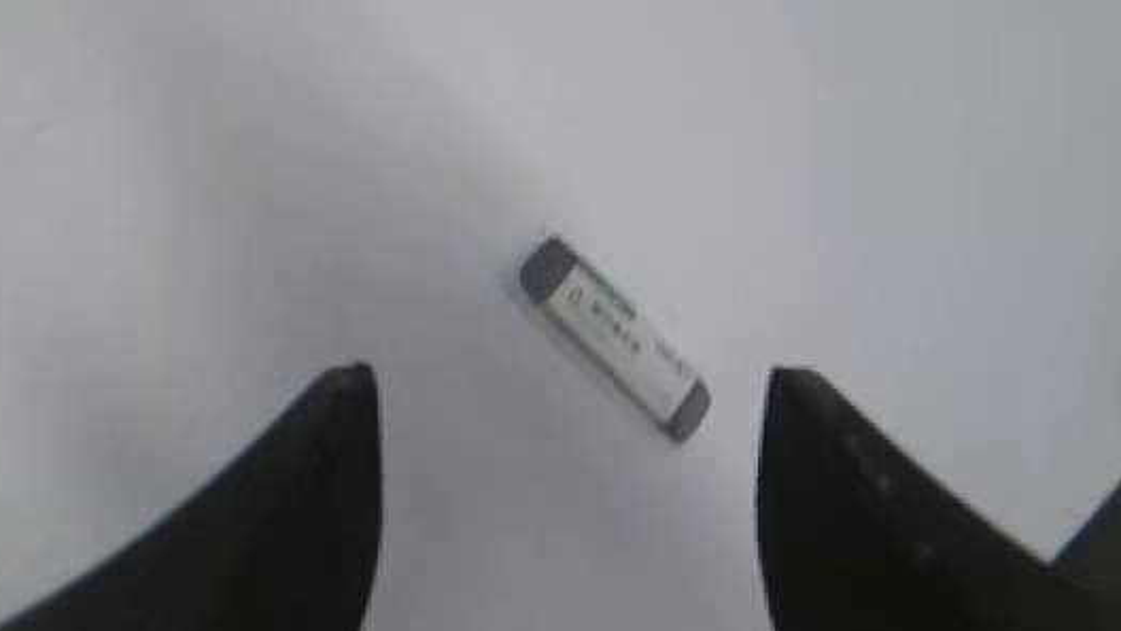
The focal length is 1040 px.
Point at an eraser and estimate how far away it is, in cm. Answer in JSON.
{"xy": [612, 338], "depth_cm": 26.9}
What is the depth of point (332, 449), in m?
0.097
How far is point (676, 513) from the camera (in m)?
0.277
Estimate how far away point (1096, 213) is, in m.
0.344
